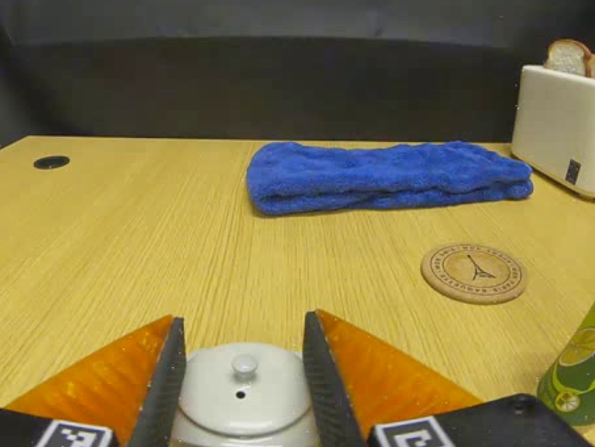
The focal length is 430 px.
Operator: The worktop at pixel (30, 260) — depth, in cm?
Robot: roughly 29.7 cm
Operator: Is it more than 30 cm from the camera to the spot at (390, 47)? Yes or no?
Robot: yes
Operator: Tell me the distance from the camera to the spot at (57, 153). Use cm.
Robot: roughly 56.7 cm
